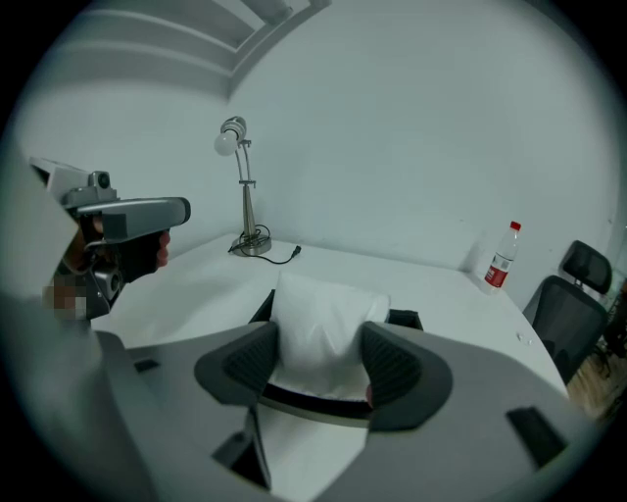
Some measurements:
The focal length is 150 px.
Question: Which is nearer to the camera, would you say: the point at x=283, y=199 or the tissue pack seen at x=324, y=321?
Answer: It's the tissue pack seen at x=324, y=321.

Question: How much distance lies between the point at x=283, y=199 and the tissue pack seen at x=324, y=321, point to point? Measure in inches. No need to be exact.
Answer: 22 inches

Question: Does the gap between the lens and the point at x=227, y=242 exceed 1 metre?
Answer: No.

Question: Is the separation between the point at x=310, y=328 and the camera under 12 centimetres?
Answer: Yes.

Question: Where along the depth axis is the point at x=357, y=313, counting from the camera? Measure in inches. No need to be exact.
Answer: Its depth is about 4 inches.

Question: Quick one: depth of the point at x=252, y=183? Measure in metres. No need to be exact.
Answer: About 0.44 metres from the camera.

